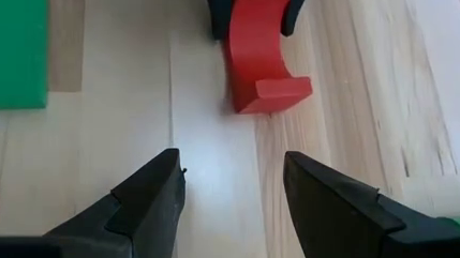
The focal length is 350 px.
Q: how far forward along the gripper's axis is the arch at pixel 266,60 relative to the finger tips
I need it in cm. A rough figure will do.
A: Roughly 8 cm.
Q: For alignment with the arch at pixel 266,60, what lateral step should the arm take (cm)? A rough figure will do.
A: Maybe 2 cm to the right.
